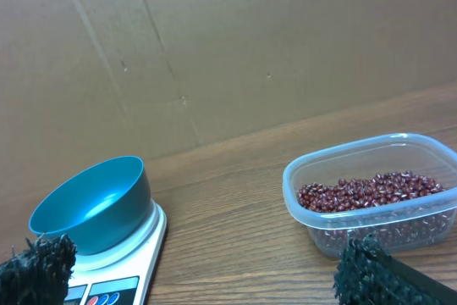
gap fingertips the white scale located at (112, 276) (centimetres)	30
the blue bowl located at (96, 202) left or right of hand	left
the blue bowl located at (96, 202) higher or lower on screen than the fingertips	higher
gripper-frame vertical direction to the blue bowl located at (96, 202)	down
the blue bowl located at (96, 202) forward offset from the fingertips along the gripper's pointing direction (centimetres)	31
